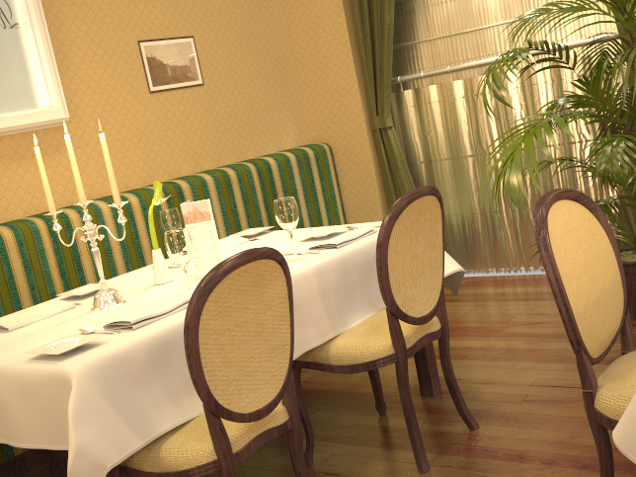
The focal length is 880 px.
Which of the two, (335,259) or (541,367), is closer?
(335,259)

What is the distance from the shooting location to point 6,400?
247 centimetres

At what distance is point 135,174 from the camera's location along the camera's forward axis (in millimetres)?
4853

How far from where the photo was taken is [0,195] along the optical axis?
4.21 metres

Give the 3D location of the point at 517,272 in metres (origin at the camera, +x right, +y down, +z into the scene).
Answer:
(1.27, 0.21, 5.53)

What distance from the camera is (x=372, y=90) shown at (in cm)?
567

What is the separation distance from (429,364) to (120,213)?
148cm

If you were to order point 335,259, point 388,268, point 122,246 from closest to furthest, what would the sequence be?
1. point 388,268
2. point 335,259
3. point 122,246

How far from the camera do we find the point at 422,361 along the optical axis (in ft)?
12.0

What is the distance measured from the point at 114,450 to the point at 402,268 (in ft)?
3.79

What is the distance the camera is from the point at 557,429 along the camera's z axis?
311 centimetres

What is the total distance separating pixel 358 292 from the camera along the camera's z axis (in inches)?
127

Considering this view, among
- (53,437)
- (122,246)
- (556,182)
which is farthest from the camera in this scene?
(556,182)

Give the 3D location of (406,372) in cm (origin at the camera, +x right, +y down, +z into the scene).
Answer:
(30, 46, 298)

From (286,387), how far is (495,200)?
3.27m

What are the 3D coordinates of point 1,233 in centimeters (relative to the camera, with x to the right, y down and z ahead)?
(-144, -2, 401)

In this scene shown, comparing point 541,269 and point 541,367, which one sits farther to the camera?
point 541,269

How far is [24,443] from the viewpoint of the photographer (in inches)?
97.3

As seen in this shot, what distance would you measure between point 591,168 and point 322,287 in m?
1.63

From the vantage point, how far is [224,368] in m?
2.32

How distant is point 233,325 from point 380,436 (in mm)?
1251

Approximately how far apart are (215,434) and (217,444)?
0.03m
